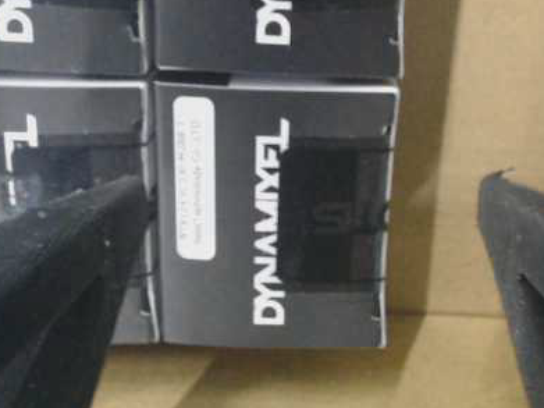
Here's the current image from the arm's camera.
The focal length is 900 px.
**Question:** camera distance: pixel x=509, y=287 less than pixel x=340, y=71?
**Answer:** yes

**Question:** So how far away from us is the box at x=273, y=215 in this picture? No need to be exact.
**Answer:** The distance from the camera to the box at x=273, y=215 is 19 centimeters.

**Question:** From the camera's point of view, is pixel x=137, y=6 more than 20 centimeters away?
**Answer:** no

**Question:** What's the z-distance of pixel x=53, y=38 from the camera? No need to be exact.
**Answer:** The camera is separated from pixel x=53, y=38 by 17 centimeters.

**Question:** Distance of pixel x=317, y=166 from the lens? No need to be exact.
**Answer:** From the viewpoint of this photo, pixel x=317, y=166 is 18 centimeters away.

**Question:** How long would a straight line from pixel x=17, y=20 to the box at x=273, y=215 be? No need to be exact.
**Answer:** Between pixel x=17, y=20 and the box at x=273, y=215, the distance is 6 centimeters.

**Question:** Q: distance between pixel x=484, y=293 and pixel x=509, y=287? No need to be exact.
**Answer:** The direct distance between pixel x=484, y=293 and pixel x=509, y=287 works out to 10 centimeters.

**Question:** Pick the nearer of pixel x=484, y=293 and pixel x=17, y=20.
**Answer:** Comparing pixel x=484, y=293 and pixel x=17, y=20, the smaller distance from the camera belongs to pixel x=17, y=20.

